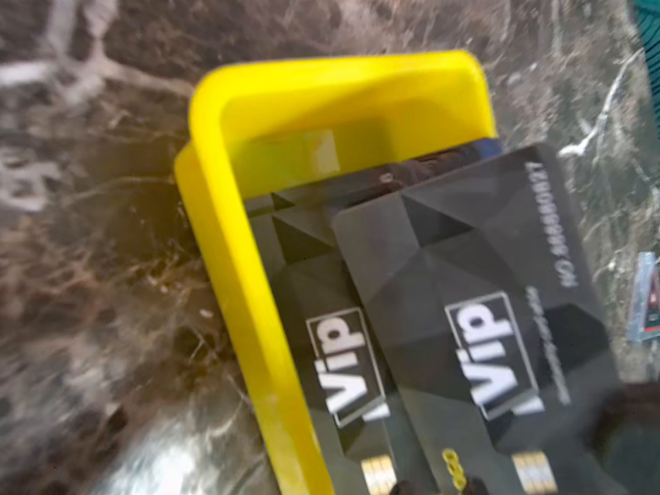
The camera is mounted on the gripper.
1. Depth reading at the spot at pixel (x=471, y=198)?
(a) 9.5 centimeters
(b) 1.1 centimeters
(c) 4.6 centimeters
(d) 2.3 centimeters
a
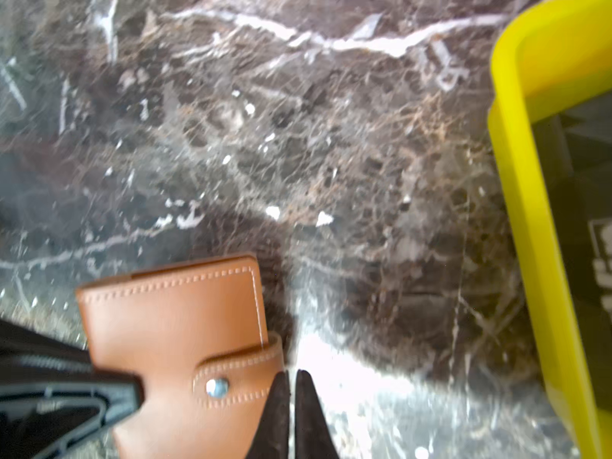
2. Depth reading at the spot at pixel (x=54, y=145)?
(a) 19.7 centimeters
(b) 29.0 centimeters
a
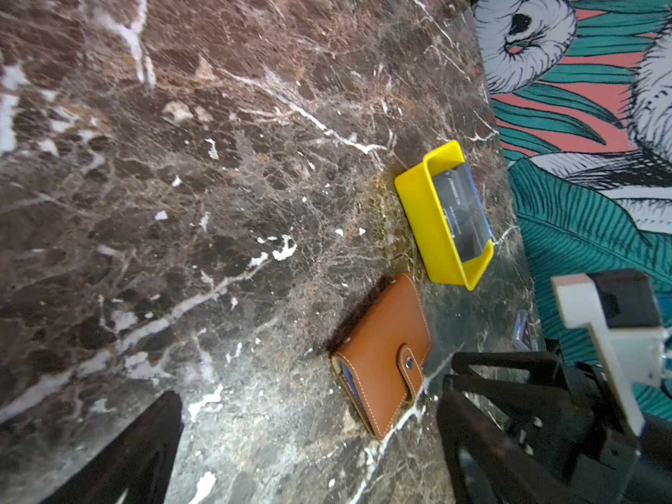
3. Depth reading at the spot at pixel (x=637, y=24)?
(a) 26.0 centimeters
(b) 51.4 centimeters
b
